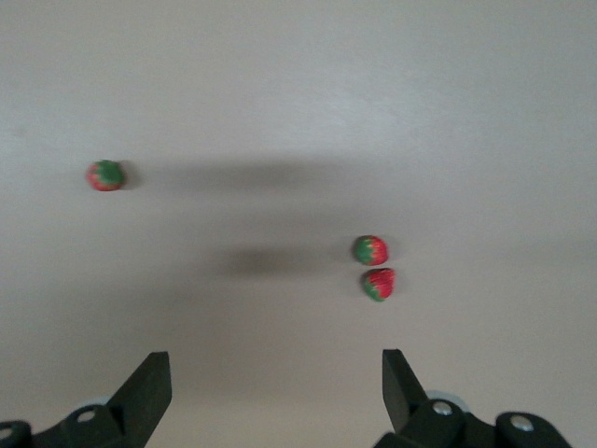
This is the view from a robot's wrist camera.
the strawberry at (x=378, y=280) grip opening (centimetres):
3.2
